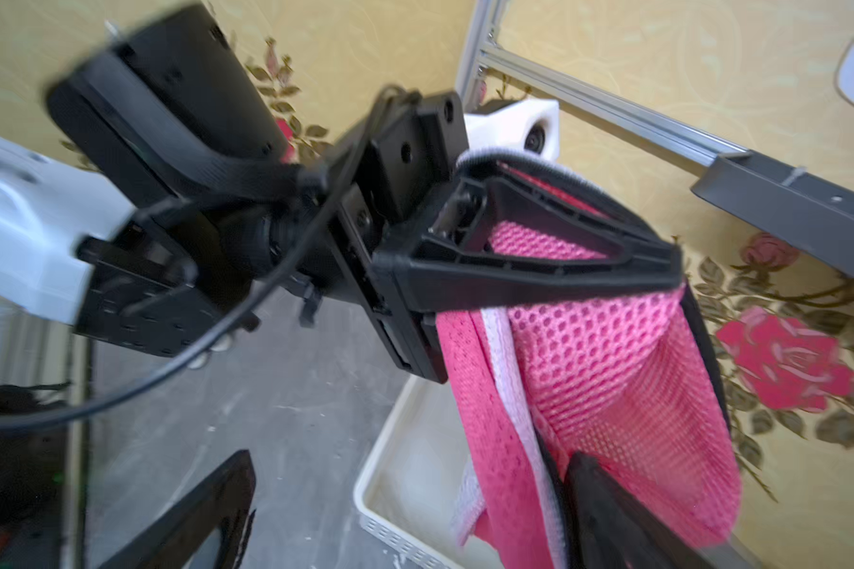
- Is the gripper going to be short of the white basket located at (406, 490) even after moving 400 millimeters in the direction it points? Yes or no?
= no
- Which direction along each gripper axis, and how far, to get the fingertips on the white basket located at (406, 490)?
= left 1 millimeter; down 335 millimeters; forward 208 millimeters
